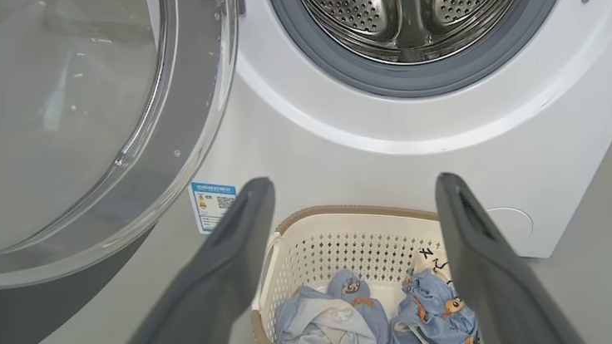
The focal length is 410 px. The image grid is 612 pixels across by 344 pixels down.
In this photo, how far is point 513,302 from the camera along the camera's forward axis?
2.79 inches

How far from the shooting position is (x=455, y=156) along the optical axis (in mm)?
510

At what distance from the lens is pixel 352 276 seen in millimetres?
597

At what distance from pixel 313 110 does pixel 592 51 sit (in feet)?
1.078

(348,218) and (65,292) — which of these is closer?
(65,292)

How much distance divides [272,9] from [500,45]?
0.841ft

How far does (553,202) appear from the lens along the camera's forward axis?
0.536 meters

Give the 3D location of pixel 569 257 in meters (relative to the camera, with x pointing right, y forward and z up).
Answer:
(0.428, 0.635, -0.143)

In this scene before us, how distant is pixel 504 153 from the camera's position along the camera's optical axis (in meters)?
0.495

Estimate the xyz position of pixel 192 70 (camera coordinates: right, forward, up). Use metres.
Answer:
(-0.094, 0.353, 0.085)

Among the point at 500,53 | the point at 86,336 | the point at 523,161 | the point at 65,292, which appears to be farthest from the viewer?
the point at 86,336

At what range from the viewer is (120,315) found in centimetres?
60.3

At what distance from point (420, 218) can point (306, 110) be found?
21.2 centimetres

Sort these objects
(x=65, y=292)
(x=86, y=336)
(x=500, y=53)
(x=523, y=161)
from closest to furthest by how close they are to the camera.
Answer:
(x=65, y=292)
(x=500, y=53)
(x=523, y=161)
(x=86, y=336)

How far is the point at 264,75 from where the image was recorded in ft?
1.604

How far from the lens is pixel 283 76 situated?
486 millimetres

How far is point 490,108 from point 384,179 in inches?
6.56

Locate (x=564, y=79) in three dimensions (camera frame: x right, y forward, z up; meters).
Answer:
(0.295, 0.425, 0.103)

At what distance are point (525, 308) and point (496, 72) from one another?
1.448ft

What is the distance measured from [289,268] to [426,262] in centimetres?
18.4

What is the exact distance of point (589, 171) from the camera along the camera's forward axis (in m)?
0.492

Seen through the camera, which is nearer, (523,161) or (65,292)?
(65,292)

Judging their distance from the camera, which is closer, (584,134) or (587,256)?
(584,134)
